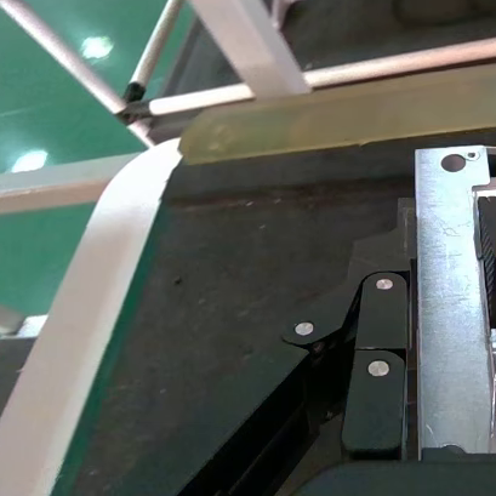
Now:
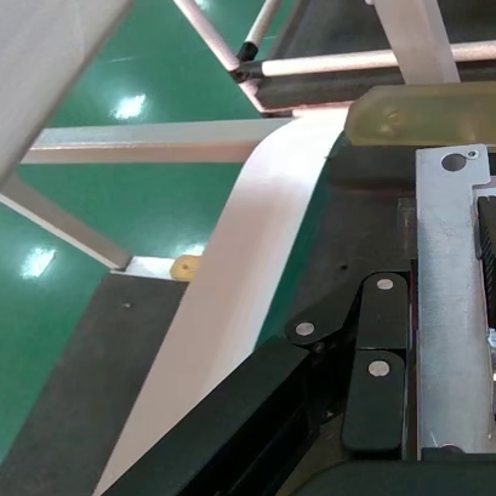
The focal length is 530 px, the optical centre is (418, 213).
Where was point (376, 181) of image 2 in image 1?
[208, 196]
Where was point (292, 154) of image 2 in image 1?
[145, 183]
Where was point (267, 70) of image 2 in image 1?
[155, 109]
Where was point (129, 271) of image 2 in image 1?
[21, 333]
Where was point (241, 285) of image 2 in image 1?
[97, 316]
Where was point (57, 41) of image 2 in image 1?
out of view
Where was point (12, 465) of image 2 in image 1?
out of view
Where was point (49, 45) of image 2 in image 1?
out of view
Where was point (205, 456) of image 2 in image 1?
on the gripper
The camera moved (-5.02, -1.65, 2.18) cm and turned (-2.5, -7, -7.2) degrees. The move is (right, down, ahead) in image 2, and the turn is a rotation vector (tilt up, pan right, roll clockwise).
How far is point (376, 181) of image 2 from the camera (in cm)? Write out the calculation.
Same point in image 1: (208, 196)
Lens distortion: small
Without the rotation = (208, 196) rotated by (2.5, 7, 7.2) degrees = (284, 153)
Shift in x = 284 − 376 = -92 px
Pixels from centre = 284 − 418 = -134 px
Depth = (focal length × move right − pixels from centre × move ahead) ÷ shift = (530 × (-5.02) − (-134) × 2.18) ÷ (-92) = (-2660.6 − (-292.12)) ÷ (-92) = -2368.48 ÷ (-92) = 25.7 cm
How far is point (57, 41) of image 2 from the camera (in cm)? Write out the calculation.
Same point in image 1: out of view, so can't triangulate
Depth ≈ 10.8 cm
